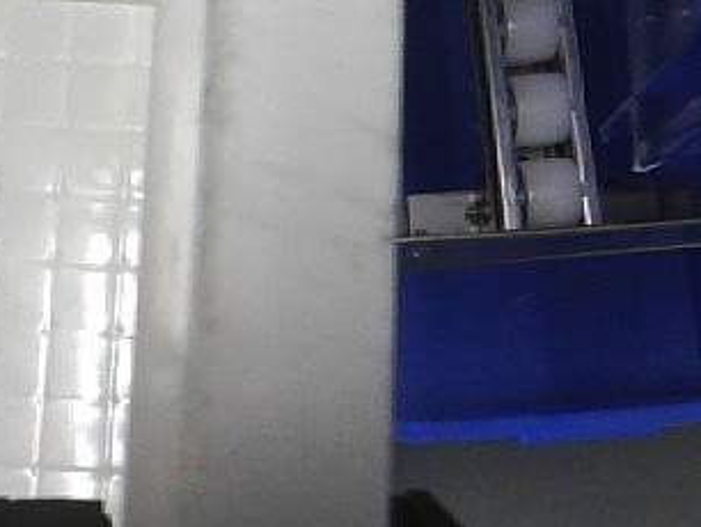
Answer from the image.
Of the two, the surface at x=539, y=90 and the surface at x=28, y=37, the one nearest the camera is the surface at x=28, y=37.
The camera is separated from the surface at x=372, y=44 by 3.0 in.
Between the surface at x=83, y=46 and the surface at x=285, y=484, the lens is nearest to the surface at x=285, y=484.
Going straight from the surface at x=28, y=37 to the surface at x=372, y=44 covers 10.0 in.
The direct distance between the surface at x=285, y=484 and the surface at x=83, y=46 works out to 10.4 in.
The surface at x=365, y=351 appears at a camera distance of 2.9 in.
